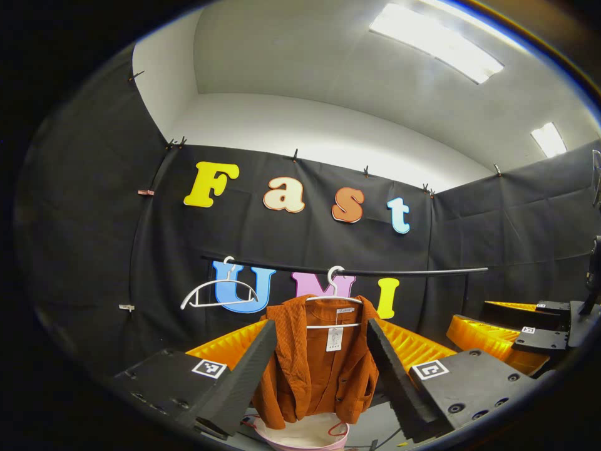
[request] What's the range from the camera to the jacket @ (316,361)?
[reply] 46.6 centimetres
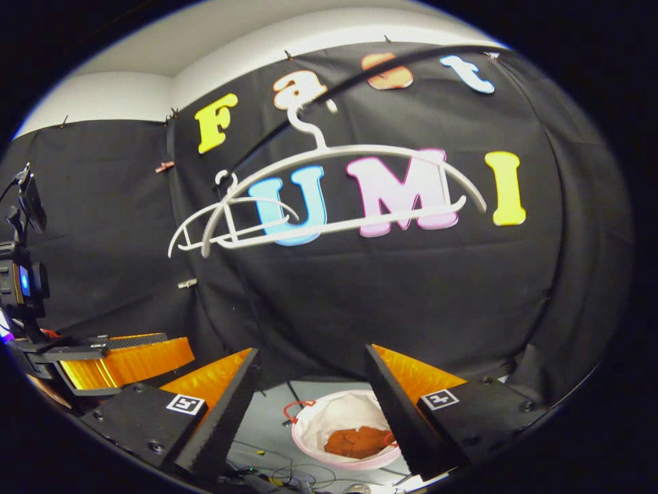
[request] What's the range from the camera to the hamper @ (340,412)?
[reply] 54.8 centimetres
